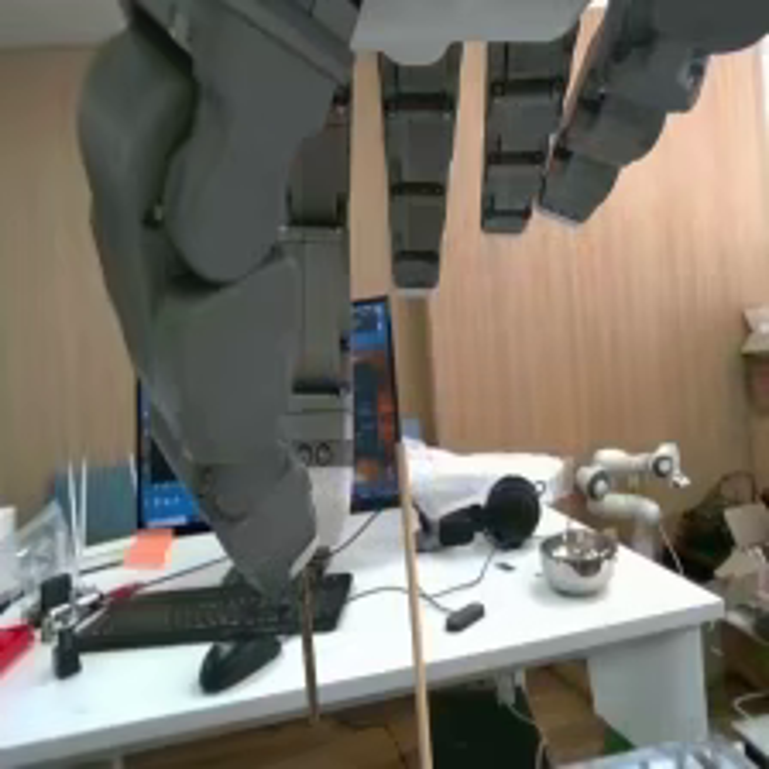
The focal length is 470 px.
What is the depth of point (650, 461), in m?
2.40
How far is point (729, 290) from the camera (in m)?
2.75
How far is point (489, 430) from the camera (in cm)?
250.7
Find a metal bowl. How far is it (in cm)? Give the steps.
Position in the image: (578, 561)
Edge pixels: (544, 563), (612, 563)
Size in the image = 612 - 544 = 68 px
Physical size ≈ 9.6 cm
Distance from the camera = focal length · physical size / size in the image = 470 · 9.6 / 68 = 66.4 cm
